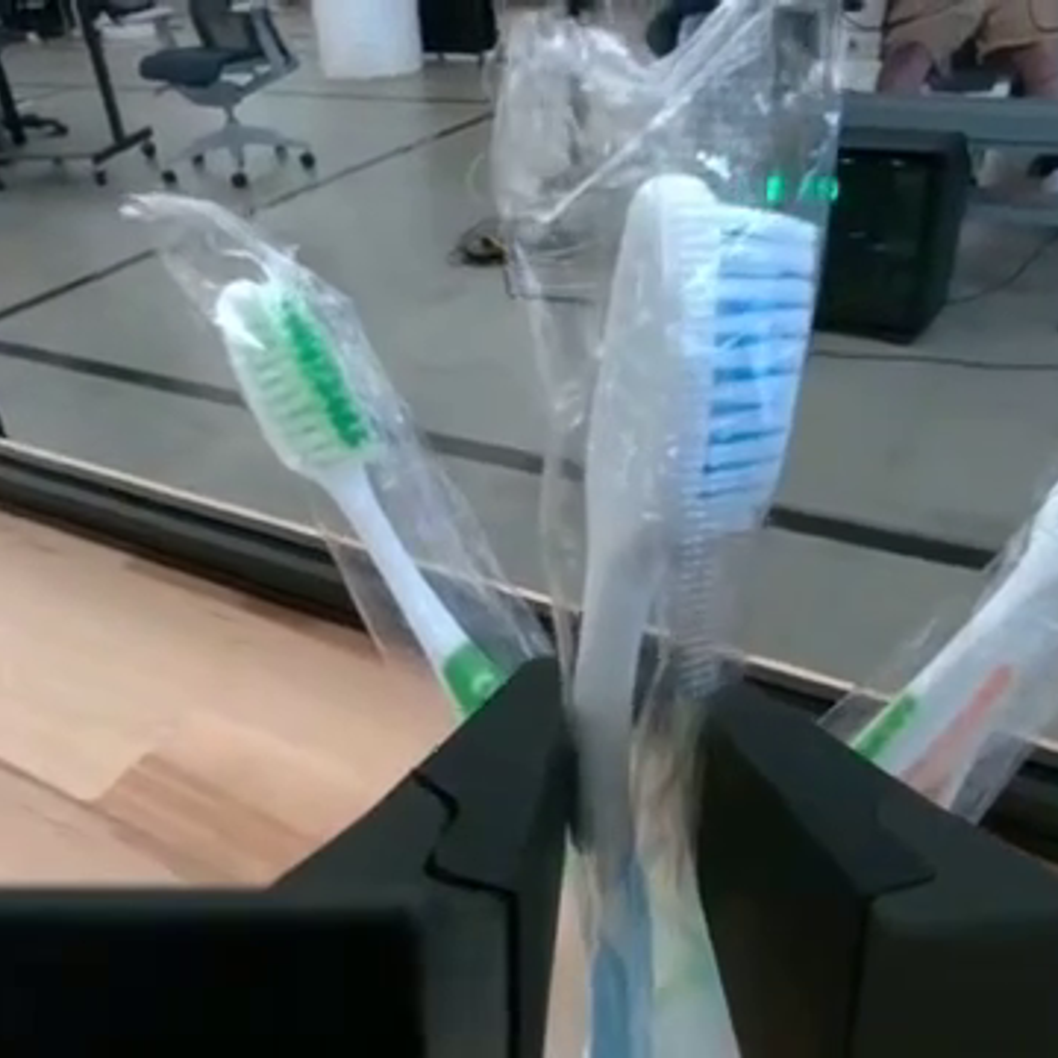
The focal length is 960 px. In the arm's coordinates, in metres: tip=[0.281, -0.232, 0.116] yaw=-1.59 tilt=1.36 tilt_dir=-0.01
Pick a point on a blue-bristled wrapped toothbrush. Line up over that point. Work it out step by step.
Blue-bristled wrapped toothbrush: at (686, 383)
Going straight down, the gripper lands at: (624, 695)
Error right in the picture ≈ 0.007 m
Error up in the picture ≈ -0.003 m
Picture right, in the arm's axes = (cos(yaw), sin(yaw)) = (cos(-1.59), sin(-1.59)) = (-0.019, -1.000)
Picture up, in the arm's axes = (-sin(yaw), cos(yaw)) = (1.000, -0.019)
Move = error right × picture right + error up × picture up = 0.007 × (-0.019, -1.000) + (-0.003) × (1.000, -0.019) = (-0.003, -0.007) m
Goal = tip + move = (0.281, -0.232) + (-0.003, -0.007) = (0.278, -0.239) m
Length of the move = √((-0.003)² + (-0.007)²) = 0.008 m
Lined up before moving (within 0.02 m)? 0.008 < 0.02, so yes
